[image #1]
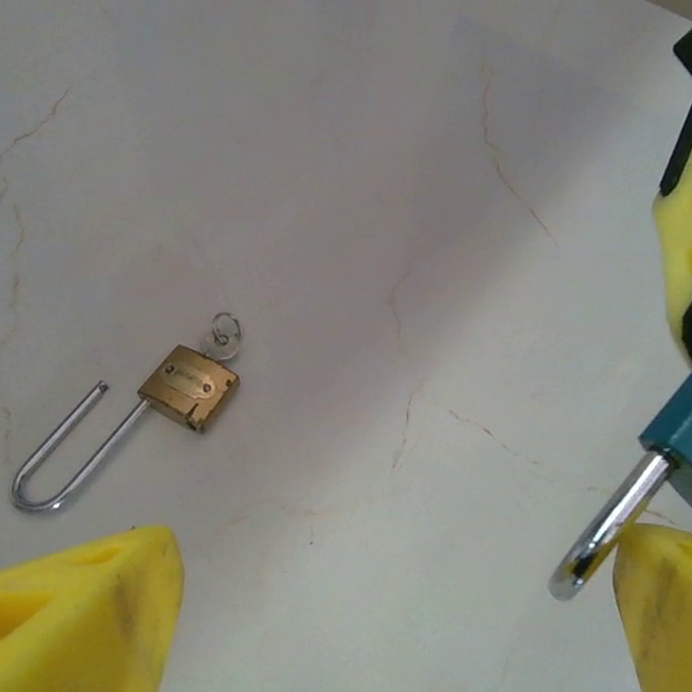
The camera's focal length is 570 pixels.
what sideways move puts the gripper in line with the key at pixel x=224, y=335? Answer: left 72mm
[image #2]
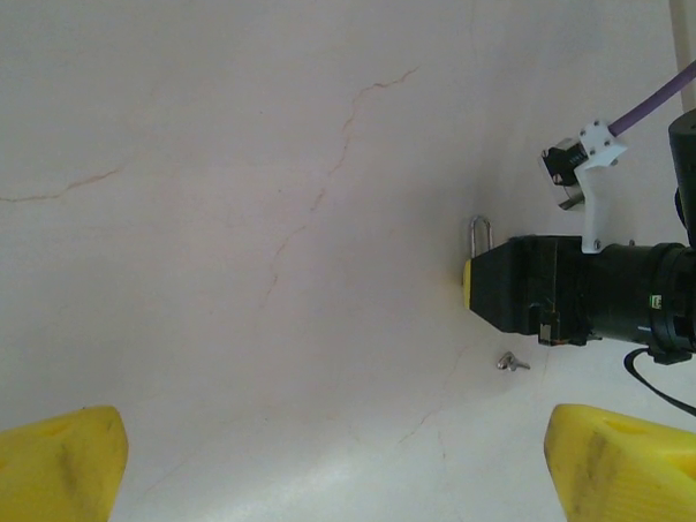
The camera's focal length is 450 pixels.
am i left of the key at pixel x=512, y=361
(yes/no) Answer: yes
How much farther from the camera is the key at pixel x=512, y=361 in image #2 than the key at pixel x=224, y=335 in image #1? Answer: 138mm
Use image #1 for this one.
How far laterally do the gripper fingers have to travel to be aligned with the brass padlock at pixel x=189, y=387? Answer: left 78mm
